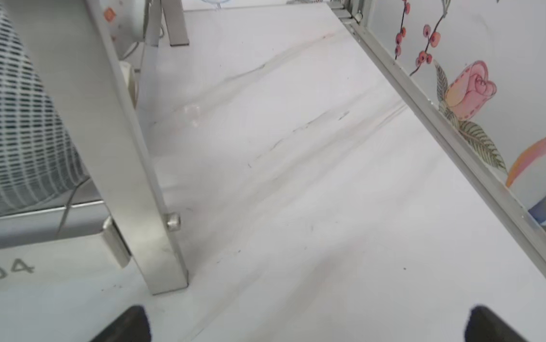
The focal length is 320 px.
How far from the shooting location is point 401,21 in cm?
42.3

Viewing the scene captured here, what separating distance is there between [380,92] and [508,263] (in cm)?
18.4

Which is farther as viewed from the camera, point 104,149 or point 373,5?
point 373,5

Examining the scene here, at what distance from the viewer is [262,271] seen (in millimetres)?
209

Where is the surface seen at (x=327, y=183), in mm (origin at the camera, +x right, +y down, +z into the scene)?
(44, 8, 251)

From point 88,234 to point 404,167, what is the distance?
0.724 feet

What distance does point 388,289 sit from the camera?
20.1 cm

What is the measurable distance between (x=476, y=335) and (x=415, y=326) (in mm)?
109

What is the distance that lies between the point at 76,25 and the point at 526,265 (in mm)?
272

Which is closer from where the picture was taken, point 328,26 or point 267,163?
point 267,163

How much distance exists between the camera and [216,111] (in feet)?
0.992

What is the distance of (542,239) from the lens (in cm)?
27.0

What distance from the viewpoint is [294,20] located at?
419 mm

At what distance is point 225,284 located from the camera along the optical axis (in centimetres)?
20.4

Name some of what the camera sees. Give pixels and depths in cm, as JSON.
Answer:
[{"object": "rack leg", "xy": [78, 66], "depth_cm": 9.7}]

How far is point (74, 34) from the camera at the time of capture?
0.299 feet

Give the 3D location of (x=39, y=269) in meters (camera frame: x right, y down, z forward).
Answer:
(-0.106, 0.041, 0.164)

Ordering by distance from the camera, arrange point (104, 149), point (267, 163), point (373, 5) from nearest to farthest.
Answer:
point (104, 149) < point (267, 163) < point (373, 5)
